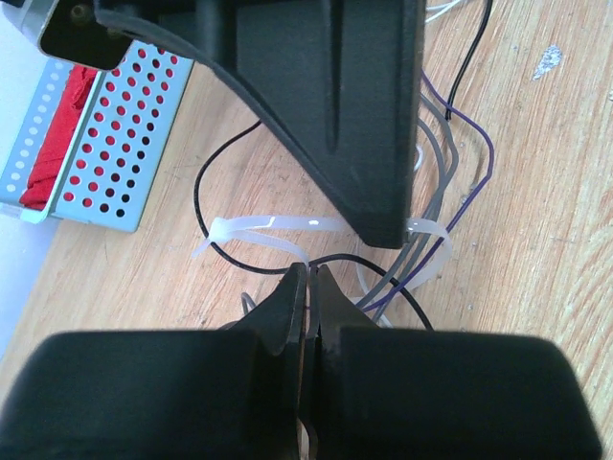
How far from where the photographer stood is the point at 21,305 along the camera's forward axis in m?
0.528

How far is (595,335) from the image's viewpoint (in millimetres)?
140

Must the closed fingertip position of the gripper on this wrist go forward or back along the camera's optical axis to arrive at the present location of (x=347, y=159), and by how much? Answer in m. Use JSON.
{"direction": "back", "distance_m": 0.033}

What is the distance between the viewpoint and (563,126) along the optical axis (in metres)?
0.167

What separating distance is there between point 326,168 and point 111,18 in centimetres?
8.2

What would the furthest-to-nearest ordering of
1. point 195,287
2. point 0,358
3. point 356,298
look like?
1. point 0,358
2. point 195,287
3. point 356,298

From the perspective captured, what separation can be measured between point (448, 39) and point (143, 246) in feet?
1.001

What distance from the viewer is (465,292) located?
0.172 metres

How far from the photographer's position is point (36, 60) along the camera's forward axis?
49.1 centimetres

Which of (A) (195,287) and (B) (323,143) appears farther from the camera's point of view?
(A) (195,287)

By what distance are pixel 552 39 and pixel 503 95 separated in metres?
0.032

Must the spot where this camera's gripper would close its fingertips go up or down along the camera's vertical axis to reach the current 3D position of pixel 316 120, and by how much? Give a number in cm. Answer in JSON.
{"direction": "up", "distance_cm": 5.2}

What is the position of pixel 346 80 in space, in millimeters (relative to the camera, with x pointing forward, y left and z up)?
(111, -12, 44)

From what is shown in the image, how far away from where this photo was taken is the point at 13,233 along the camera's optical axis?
509 millimetres

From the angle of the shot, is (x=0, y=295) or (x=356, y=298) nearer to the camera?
(x=356, y=298)

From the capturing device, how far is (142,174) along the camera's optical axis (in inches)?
14.44

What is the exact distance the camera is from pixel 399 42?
0.331 feet

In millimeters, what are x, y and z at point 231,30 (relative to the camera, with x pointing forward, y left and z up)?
(117, 24, 63)

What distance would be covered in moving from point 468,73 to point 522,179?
0.231ft

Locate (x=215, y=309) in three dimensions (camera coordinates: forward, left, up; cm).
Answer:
(27.1, 6.6, -5.6)

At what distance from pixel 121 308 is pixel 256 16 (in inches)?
12.47

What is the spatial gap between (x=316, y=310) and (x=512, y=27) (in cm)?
19.2

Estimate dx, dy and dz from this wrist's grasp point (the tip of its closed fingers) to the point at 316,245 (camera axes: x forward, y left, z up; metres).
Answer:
(0.083, -0.012, 0.009)

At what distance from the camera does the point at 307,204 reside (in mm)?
245

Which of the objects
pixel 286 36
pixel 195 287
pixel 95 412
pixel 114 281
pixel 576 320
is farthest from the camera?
pixel 114 281

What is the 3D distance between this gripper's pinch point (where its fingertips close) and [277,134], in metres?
0.057
